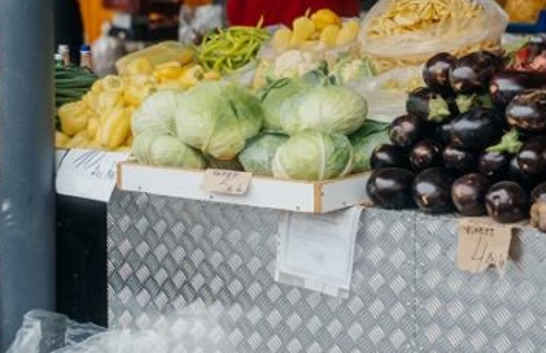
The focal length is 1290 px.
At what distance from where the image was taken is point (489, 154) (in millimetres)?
3929

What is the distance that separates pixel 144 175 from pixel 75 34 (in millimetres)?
6068

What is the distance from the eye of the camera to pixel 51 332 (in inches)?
182

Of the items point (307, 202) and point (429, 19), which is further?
point (429, 19)

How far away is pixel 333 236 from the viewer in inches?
163

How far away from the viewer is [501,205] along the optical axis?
3.80 m

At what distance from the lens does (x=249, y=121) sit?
14.5 ft

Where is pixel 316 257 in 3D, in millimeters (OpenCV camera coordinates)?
(140, 262, 4184)

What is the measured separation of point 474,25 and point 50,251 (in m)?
1.89

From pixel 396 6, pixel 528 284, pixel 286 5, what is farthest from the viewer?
pixel 286 5

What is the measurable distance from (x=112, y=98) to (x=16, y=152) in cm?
49

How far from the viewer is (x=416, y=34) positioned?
204 inches

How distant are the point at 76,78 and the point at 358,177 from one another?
1625 millimetres

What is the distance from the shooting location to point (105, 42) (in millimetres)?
12124

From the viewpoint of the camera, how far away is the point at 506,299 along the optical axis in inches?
151

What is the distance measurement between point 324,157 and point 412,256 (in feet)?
1.38

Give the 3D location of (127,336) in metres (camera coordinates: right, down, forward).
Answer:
(-0.50, 0.55, 4.48)

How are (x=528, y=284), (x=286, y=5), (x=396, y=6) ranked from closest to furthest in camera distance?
(x=528, y=284)
(x=396, y=6)
(x=286, y=5)

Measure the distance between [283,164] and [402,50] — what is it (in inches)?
47.5

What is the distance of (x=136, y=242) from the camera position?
4677 millimetres

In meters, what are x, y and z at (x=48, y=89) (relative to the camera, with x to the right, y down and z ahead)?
(-0.81, -0.31, 4.69)

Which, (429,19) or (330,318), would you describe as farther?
(429,19)

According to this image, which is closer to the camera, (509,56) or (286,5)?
(509,56)
